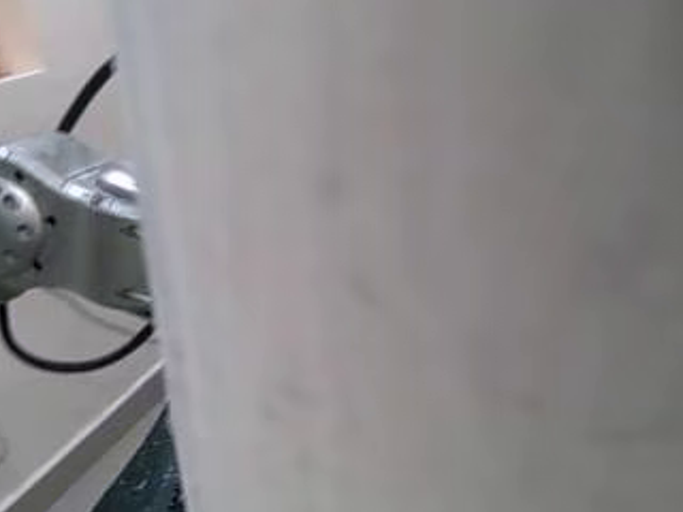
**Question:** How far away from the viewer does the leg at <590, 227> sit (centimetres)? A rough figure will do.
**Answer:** Its depth is about 5 cm.

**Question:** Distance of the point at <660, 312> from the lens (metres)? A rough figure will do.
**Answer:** About 0.05 m.

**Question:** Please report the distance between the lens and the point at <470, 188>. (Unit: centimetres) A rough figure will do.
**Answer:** 5 cm from the camera.

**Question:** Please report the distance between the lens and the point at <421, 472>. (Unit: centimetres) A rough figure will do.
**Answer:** 5 cm or so.

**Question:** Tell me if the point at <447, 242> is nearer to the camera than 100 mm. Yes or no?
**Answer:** yes

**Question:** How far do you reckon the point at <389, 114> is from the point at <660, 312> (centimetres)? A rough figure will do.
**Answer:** The distance is about 2 cm.

